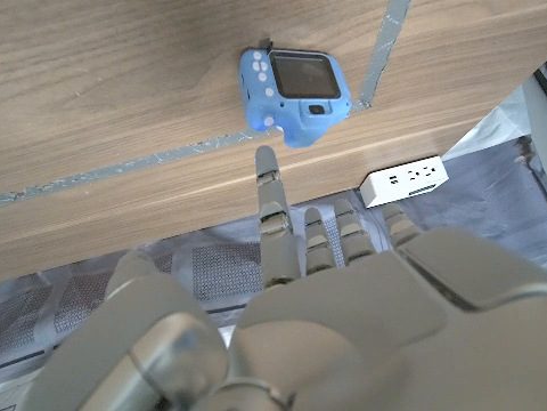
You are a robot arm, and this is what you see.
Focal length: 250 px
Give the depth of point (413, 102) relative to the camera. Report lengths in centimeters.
29.2 cm
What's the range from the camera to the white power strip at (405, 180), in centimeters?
45.6 cm
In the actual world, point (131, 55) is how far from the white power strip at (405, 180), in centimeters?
44.1 cm
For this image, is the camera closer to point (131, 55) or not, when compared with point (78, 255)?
yes
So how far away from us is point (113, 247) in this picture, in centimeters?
50.7 cm
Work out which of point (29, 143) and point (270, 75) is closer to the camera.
point (270, 75)
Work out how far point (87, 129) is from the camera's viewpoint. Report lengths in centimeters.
22.2 cm
